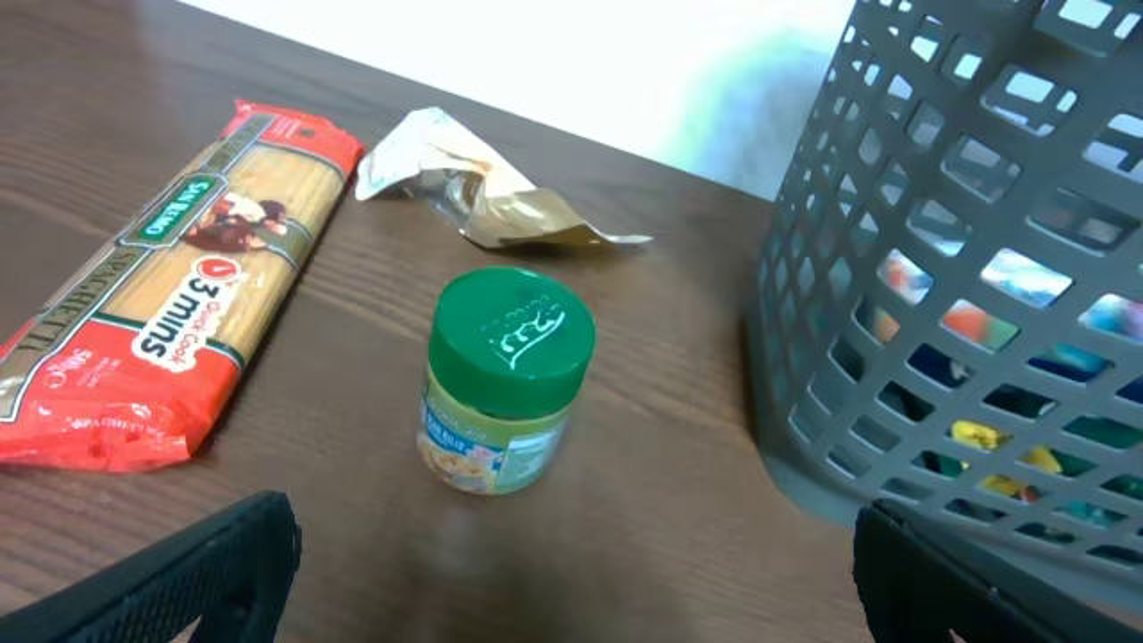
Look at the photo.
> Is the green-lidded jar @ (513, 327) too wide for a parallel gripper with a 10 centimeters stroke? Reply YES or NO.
NO
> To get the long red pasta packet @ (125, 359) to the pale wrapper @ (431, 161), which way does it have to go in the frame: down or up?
up
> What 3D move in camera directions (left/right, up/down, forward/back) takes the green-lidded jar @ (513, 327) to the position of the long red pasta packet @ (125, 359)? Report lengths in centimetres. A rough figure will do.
16 left, then 1 down, then 1 forward
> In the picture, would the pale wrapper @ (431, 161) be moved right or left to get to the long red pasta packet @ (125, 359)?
left
